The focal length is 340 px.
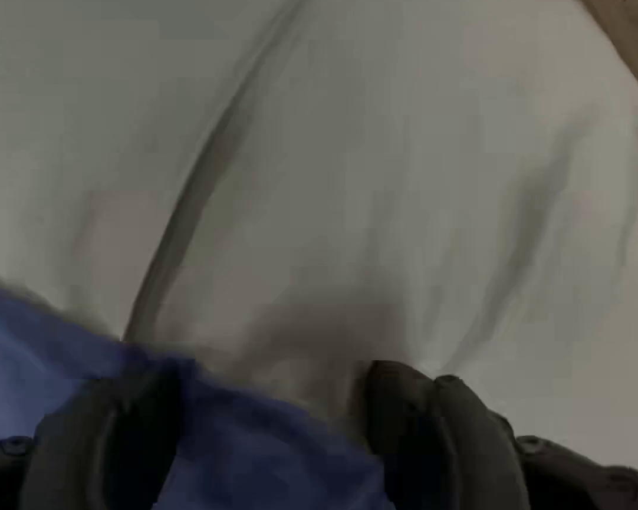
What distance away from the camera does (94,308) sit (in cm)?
10.8

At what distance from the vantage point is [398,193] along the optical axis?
5.22 inches

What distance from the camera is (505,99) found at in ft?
0.540

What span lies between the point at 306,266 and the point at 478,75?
0.156 m

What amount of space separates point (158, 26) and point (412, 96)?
0.498 ft

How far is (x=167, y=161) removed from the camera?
0.123m

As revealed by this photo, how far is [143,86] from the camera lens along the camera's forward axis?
0.135 meters

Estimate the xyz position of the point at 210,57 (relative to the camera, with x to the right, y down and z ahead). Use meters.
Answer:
(-0.054, -0.102, 0.146)

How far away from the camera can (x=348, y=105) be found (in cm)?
14.4

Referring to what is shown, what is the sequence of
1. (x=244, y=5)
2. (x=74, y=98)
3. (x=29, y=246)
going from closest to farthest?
(x=29, y=246), (x=74, y=98), (x=244, y=5)

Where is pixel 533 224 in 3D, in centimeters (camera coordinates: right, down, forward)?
(10.2, -1.2, 13.9)

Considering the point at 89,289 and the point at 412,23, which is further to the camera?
the point at 412,23

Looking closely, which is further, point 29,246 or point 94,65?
point 94,65

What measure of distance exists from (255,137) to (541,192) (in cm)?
14.1

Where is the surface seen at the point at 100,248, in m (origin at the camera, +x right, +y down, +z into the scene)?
(-0.084, -0.001, 0.110)

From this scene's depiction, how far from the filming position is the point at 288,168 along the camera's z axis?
0.425 feet

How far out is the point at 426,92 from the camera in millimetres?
155

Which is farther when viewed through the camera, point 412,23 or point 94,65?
point 412,23

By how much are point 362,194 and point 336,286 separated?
0.123 feet

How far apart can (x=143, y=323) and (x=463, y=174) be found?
14.8cm

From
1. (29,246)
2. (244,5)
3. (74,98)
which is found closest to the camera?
(29,246)

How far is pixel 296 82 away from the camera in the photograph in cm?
14.5
